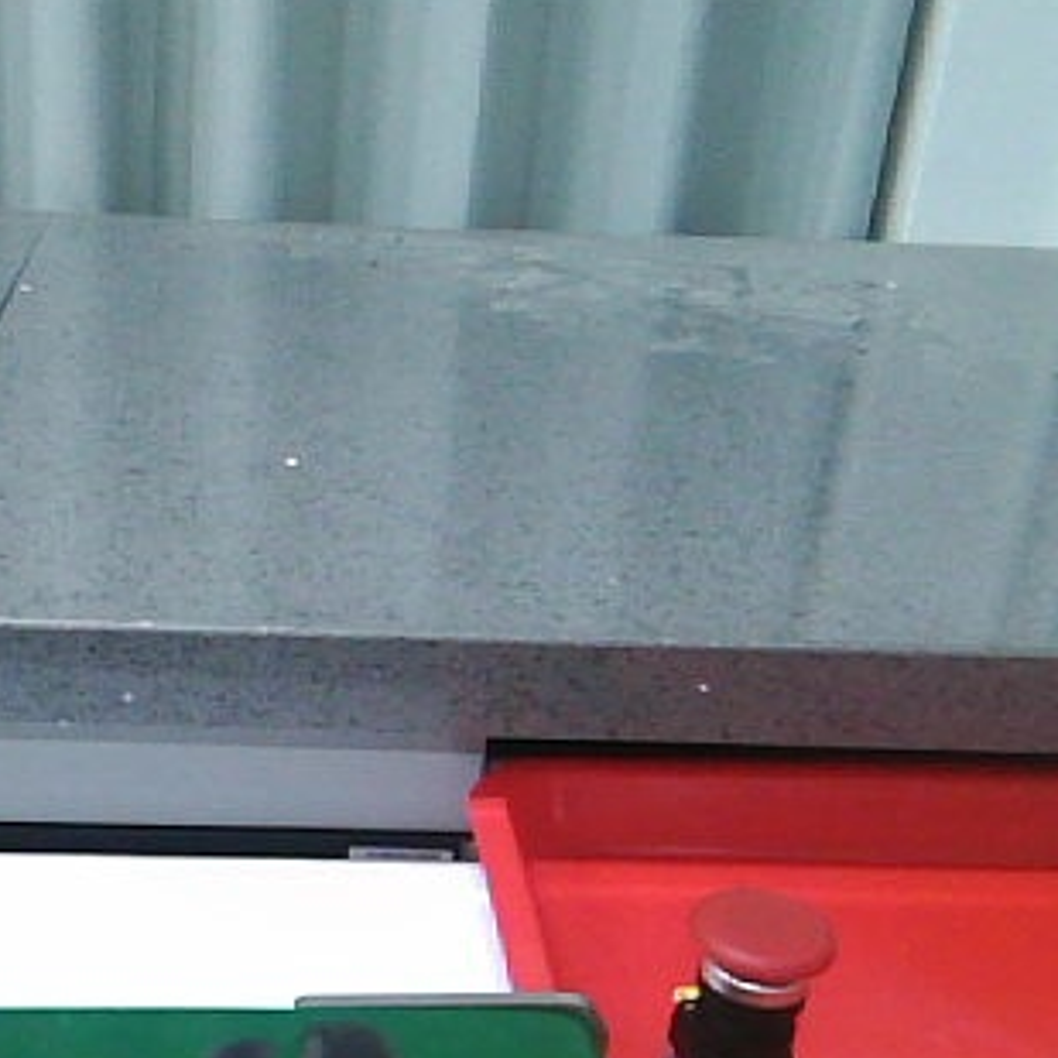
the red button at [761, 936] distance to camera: 0.45 m
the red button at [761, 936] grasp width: 0.04 m
